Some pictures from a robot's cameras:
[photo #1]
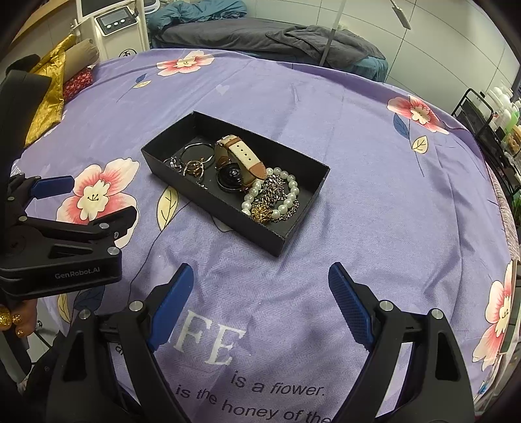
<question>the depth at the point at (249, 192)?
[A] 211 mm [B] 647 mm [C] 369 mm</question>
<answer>[A] 211 mm</answer>
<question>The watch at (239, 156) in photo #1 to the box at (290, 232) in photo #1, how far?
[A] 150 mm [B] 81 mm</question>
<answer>[B] 81 mm</answer>
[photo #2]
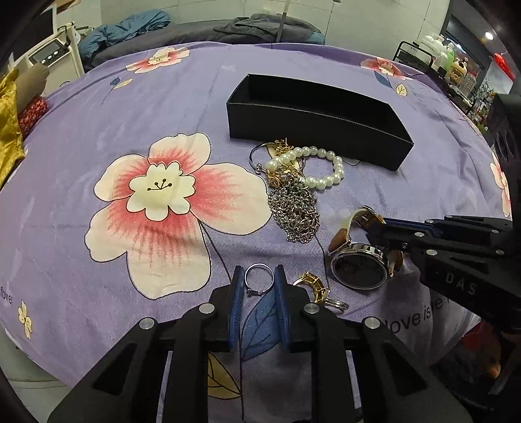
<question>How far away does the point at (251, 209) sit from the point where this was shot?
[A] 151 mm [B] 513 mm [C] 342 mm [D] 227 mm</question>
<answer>[A] 151 mm</answer>
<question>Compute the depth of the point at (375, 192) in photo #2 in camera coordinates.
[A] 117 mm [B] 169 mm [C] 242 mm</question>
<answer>[B] 169 mm</answer>
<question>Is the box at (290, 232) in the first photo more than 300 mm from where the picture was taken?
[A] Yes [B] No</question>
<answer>[B] No</answer>
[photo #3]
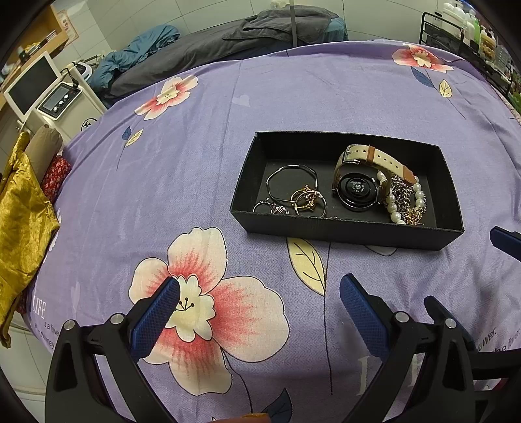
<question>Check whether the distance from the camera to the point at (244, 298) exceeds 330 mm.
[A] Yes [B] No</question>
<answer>[B] No</answer>
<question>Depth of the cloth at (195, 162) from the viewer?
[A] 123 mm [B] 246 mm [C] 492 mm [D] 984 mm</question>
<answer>[B] 246 mm</answer>
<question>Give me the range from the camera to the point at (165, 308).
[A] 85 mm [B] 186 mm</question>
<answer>[A] 85 mm</answer>
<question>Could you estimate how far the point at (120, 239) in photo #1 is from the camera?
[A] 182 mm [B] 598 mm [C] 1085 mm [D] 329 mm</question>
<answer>[A] 182 mm</answer>
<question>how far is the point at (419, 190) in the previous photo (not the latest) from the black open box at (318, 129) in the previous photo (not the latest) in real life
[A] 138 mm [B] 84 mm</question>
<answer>[A] 138 mm</answer>
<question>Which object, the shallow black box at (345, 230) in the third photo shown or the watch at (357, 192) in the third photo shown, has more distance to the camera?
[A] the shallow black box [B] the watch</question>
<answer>[B] the watch</answer>
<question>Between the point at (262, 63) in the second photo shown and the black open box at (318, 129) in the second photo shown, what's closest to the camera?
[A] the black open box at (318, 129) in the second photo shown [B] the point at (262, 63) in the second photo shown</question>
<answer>[A] the black open box at (318, 129) in the second photo shown</answer>
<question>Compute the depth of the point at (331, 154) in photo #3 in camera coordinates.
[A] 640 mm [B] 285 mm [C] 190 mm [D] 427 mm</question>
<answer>[C] 190 mm</answer>
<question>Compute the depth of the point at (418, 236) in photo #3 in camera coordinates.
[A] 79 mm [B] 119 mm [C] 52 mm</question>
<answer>[B] 119 mm</answer>
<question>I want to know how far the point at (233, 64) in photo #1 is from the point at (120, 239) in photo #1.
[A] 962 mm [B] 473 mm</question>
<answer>[B] 473 mm</answer>
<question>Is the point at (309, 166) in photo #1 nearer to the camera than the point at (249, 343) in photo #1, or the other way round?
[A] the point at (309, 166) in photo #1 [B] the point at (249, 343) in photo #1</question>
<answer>[B] the point at (249, 343) in photo #1</answer>
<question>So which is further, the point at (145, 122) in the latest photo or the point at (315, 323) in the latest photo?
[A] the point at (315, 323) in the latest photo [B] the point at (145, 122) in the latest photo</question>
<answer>[B] the point at (145, 122) in the latest photo</answer>
